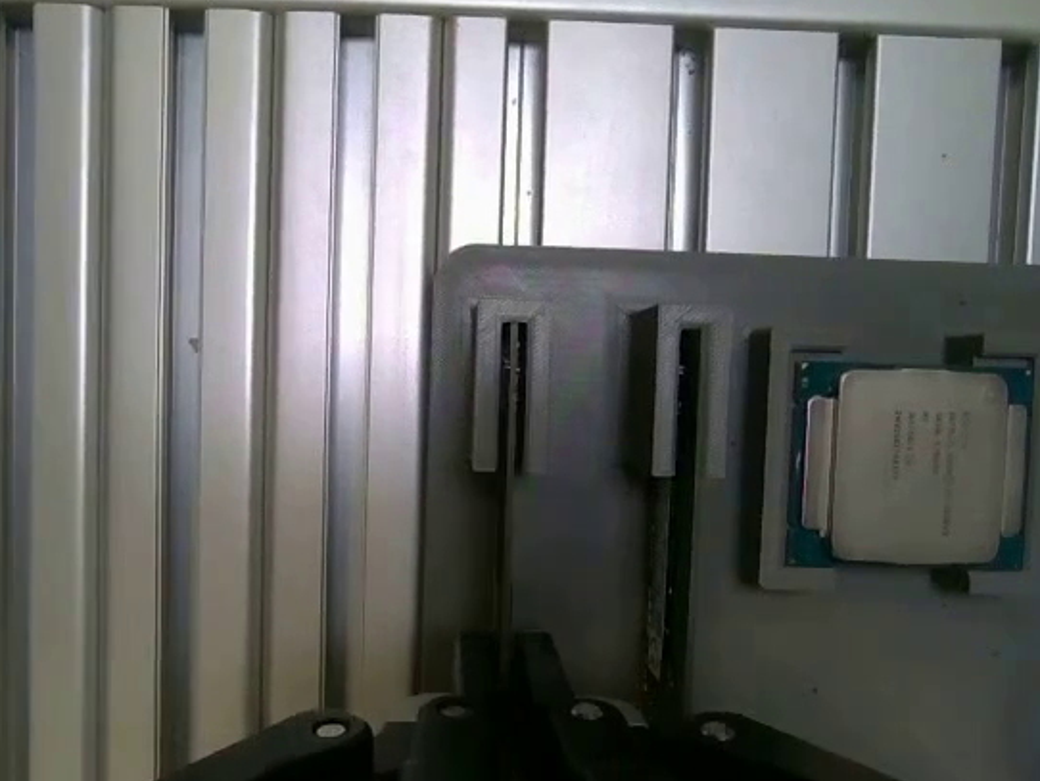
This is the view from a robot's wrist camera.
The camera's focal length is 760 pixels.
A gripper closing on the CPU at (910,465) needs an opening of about 5.2 cm.
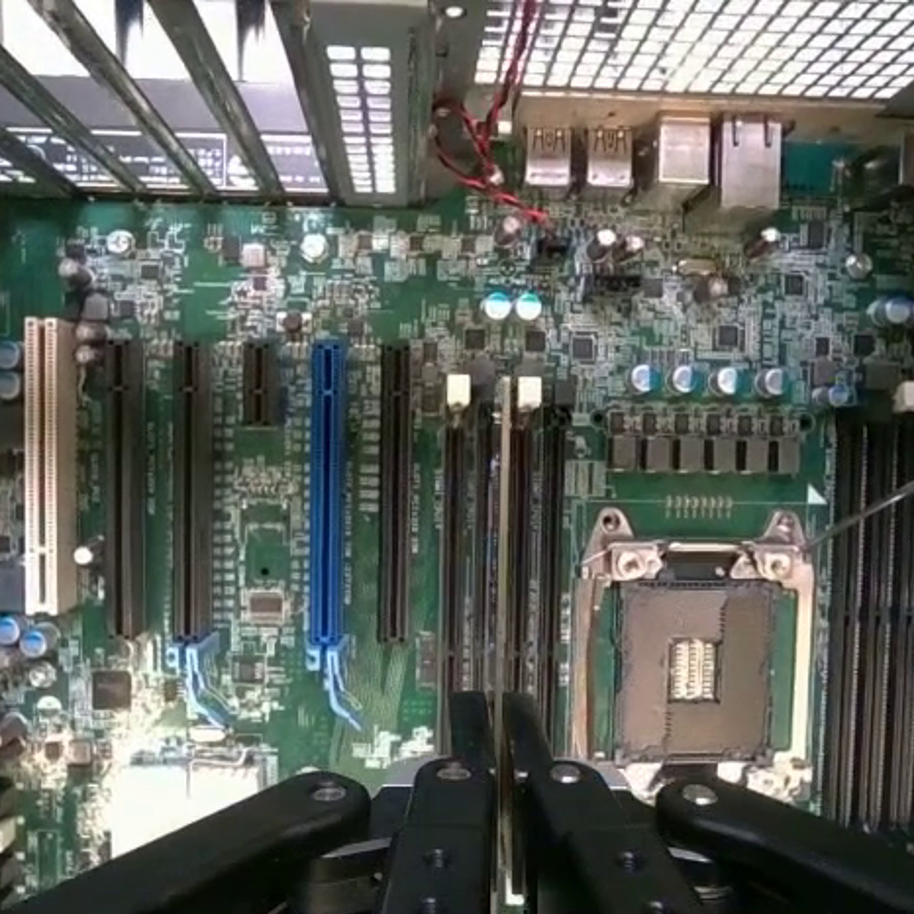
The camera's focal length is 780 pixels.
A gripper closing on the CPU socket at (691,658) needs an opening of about 4.8 cm.
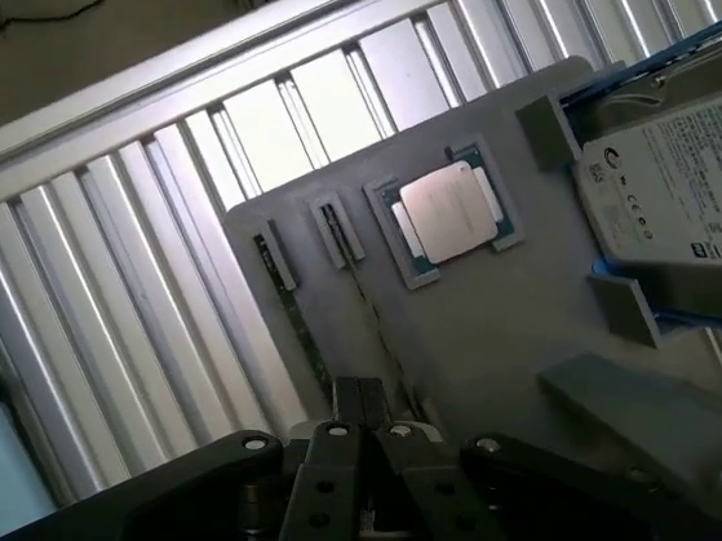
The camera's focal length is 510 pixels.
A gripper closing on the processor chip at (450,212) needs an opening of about 3.7 cm.
